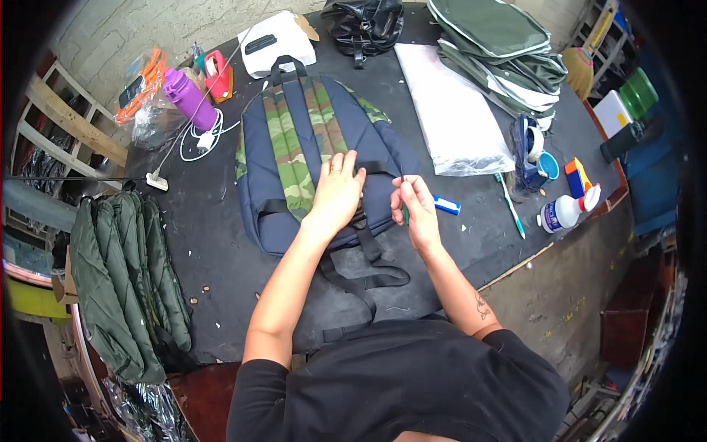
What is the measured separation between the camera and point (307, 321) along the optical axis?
42.3 cm

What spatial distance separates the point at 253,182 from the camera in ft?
1.407

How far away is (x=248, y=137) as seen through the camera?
44.6cm

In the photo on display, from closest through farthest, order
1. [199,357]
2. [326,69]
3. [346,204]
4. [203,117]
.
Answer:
1. [346,204]
2. [199,357]
3. [203,117]
4. [326,69]

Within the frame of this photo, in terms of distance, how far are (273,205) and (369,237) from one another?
189 millimetres

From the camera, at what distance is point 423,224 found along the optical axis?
317 millimetres

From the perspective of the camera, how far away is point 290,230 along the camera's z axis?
39.9cm

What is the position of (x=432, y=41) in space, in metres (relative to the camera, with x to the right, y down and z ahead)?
(0.317, -0.675, 0.618)

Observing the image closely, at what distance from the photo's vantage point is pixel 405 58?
1.863 feet

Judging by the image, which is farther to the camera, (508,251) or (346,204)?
(508,251)

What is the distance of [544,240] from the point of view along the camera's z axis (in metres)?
0.427

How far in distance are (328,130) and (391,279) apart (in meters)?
0.321

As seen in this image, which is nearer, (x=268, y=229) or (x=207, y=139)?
(x=268, y=229)

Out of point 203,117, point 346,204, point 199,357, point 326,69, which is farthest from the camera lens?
point 326,69

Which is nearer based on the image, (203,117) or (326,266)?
(326,266)

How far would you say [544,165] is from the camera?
42.8 cm

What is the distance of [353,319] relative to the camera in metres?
0.414

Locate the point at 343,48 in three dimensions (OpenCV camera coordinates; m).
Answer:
(-0.018, -0.550, 0.574)

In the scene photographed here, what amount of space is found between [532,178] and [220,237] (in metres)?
0.719

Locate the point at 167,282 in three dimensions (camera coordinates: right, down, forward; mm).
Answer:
(-445, 155, 410)

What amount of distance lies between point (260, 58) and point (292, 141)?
40.3 centimetres

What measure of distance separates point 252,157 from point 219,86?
36.7 cm

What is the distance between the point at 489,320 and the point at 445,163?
34.3 centimetres
